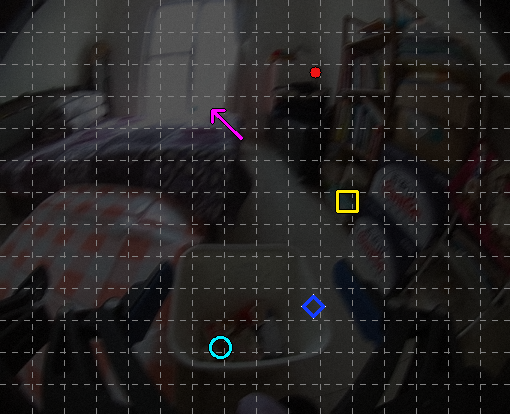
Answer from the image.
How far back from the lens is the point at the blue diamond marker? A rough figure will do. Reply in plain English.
The camera sees the point at the blue diamond marker at a depth of 27 cm.

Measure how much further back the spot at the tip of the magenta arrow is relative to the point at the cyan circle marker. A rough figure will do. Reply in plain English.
The depth gap between the point at the cyan circle marker and the farther spot at the tip of the magenta arrow is 201 cm.

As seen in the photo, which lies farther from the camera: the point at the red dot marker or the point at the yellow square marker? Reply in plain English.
When the point at the red dot marker and the point at the yellow square marker are compared by camera distance, the farther is the point at the red dot marker.

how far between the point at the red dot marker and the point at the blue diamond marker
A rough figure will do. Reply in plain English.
distance from the point at the red dot marker to the point at the blue diamond marker is roughly 221 cm

